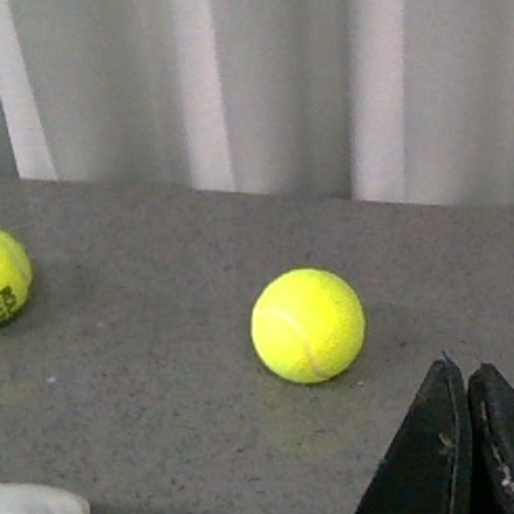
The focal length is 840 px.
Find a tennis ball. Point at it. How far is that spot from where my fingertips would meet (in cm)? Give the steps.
Where the fingertips would meet: pixel (442, 387), depth: about 10.0 cm
Tennis ball: pixel (308, 324), depth: about 47.6 cm
Forward = object depth - fingertip depth = 47.6 - 10.0 = 37.6 cm
Right of the fingertips: about -4.7 cm
Down from the fingertips: about 4.9 cm
Straight-line distance = sqrt(forward^2 + right^2 + down^2) = sqrt(37.6^2 + (-4.7)^2 + 4.9^2) = 38.2 cm
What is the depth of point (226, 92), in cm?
65.1
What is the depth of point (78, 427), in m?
0.474
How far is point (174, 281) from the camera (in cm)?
59.7
